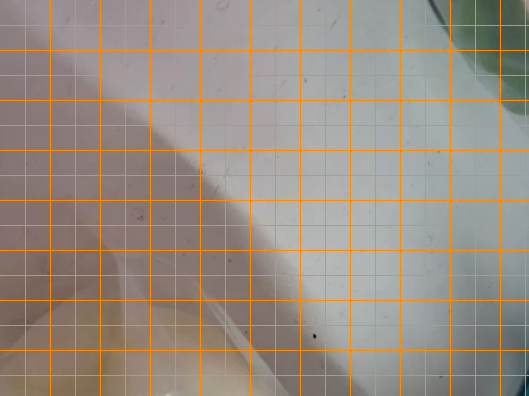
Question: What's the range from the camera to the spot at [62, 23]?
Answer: Around 12.2 centimeters

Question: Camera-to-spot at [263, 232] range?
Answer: Around 18.1 centimeters

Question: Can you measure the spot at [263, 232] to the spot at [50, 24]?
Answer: Around 9.6 centimeters

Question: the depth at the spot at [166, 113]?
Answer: Around 14.6 centimeters

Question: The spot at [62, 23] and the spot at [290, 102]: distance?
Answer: Around 8.2 centimeters

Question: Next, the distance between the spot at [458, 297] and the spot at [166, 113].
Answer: Around 19.8 centimeters

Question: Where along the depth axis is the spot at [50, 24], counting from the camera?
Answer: Around 11.9 centimeters

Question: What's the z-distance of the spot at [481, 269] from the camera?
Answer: Around 29.5 centimeters

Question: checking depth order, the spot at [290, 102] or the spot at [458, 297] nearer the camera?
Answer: The spot at [290, 102]

